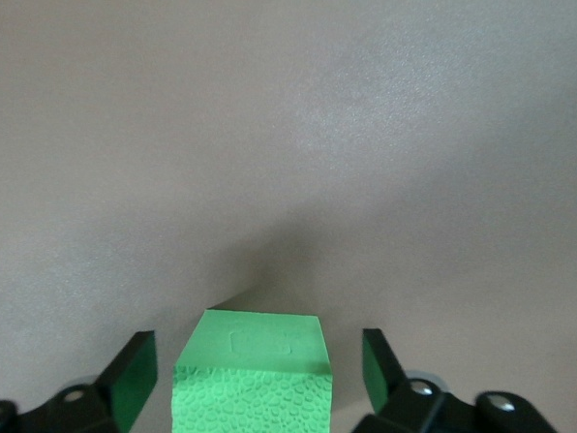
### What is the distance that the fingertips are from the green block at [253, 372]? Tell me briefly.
Right now, the green block at [253, 372] is 27 mm from the gripper tips.

